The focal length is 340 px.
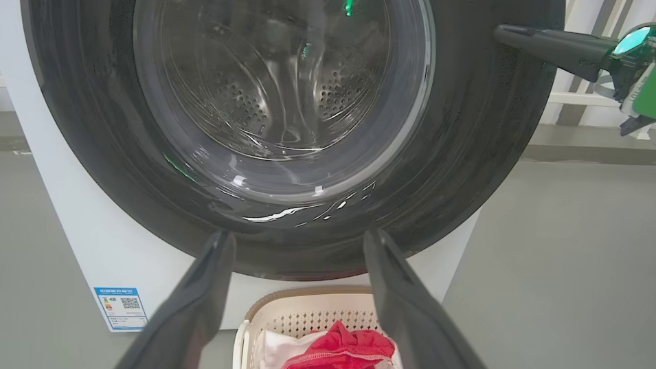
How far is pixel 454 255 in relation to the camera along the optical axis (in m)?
0.536

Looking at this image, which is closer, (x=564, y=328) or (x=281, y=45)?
(x=281, y=45)

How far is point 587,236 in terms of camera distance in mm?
953

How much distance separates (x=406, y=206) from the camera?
419 mm

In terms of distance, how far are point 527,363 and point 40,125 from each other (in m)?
0.809

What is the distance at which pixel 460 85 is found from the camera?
0.355 metres

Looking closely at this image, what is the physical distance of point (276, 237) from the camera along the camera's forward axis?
42.4cm

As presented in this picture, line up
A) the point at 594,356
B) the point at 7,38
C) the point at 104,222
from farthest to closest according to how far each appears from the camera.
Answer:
the point at 594,356, the point at 104,222, the point at 7,38

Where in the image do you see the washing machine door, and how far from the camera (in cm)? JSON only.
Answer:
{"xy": [86, 151], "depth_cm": 33.5}

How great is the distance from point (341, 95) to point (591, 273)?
0.800 meters

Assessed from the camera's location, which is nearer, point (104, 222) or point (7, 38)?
point (7, 38)

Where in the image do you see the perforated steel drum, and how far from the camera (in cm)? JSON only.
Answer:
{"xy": [332, 93], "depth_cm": 40.8}

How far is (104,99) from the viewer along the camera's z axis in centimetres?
32.5

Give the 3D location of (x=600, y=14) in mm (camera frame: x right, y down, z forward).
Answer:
(1023, -640, 1291)

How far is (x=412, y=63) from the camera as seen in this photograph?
375 mm

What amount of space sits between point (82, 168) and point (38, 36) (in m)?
0.158

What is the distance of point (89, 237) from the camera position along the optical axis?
1.408 feet

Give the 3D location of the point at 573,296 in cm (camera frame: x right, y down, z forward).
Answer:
(52.9, 24.2, 75.0)

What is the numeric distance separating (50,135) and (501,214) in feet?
3.467
